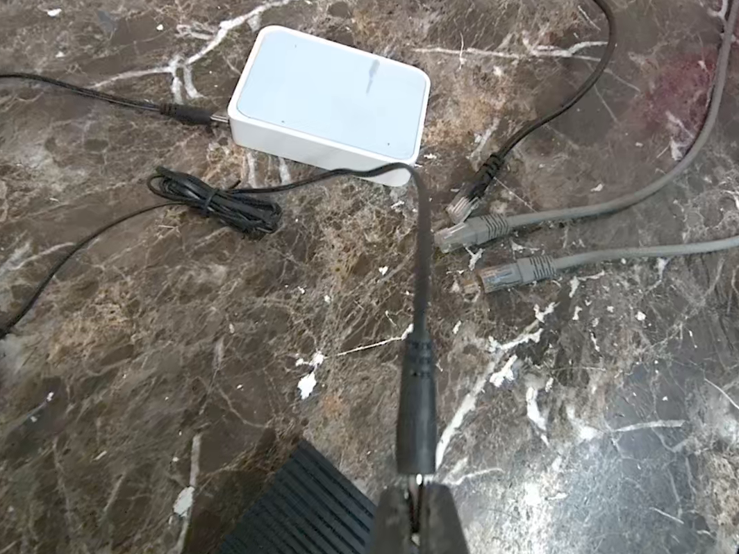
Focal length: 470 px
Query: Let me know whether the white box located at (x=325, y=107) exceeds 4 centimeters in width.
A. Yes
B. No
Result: A
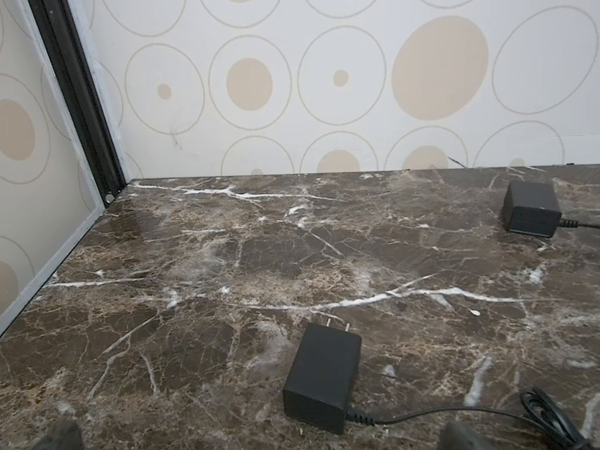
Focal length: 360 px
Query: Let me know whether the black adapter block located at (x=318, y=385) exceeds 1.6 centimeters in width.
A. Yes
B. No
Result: A
